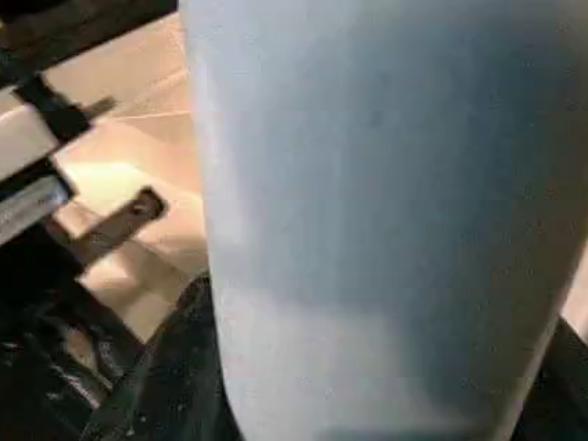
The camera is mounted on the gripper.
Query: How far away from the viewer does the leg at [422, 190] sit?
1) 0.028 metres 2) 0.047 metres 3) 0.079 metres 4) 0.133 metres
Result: 2)
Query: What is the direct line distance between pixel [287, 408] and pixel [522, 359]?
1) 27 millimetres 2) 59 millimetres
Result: 1)
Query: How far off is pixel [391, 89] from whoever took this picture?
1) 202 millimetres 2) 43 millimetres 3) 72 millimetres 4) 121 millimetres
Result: 2)
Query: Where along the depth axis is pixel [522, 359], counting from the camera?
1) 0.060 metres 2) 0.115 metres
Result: 1)
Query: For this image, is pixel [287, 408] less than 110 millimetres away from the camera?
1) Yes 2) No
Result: 1)
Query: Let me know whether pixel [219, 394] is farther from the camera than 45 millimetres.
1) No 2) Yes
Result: 2)
